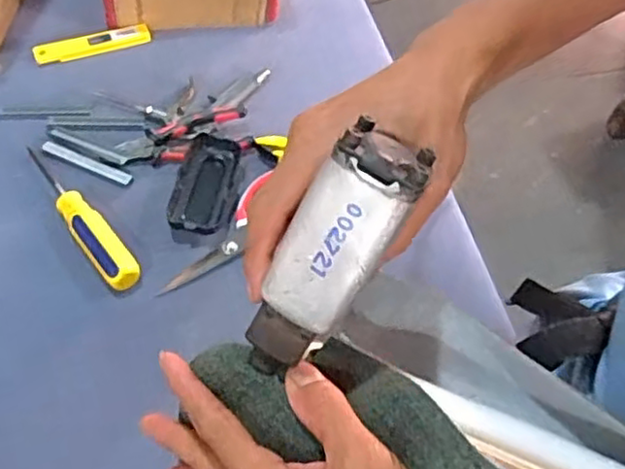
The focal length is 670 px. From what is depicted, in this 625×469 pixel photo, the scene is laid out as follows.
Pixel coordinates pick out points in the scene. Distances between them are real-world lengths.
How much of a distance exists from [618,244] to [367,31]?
1.259 m

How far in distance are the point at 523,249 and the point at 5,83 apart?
146.5 cm

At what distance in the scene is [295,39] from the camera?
0.796 meters

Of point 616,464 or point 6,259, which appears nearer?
point 616,464

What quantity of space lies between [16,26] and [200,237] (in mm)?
381

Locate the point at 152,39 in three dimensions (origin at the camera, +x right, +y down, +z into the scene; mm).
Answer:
(-192, -234, 771)

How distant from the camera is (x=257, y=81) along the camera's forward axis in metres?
0.742

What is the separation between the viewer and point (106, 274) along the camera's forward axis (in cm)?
56.3

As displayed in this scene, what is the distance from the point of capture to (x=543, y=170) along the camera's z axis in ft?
6.012

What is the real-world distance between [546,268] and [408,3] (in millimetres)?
937

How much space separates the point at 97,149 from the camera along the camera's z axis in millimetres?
657

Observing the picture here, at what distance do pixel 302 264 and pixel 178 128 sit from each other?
414 millimetres

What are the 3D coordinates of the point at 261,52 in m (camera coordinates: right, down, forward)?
(-0.061, -0.216, 0.775)

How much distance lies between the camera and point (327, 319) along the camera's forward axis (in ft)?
1.019

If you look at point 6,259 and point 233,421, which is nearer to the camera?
point 233,421

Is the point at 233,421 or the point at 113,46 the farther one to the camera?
the point at 113,46

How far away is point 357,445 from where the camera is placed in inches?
12.13

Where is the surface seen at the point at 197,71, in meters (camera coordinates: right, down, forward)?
(-0.132, -0.187, 0.742)

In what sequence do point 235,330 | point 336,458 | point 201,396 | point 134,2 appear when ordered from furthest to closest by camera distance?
point 134,2, point 235,330, point 201,396, point 336,458

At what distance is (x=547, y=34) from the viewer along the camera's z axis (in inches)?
14.15

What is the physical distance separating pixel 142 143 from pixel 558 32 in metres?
0.428

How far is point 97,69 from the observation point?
73.0cm

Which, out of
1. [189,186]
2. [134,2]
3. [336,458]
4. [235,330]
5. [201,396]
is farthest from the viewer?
[134,2]
